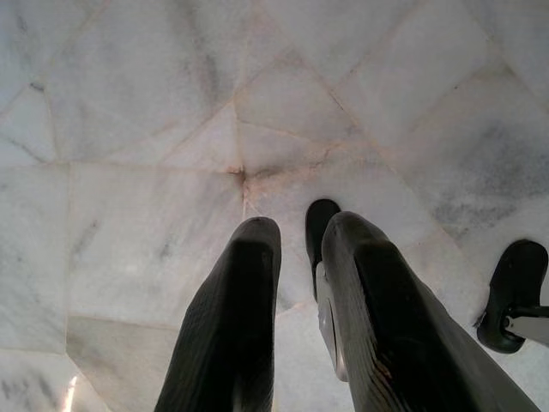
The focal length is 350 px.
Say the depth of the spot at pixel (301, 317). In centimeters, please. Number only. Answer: 67.2
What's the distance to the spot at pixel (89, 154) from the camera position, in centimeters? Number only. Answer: 71.3
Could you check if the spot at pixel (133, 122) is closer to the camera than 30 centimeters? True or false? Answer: false
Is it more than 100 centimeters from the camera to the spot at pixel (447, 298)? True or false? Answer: false
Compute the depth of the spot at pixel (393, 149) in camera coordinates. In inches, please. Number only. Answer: 24.9
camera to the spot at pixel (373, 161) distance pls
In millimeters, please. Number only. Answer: 636
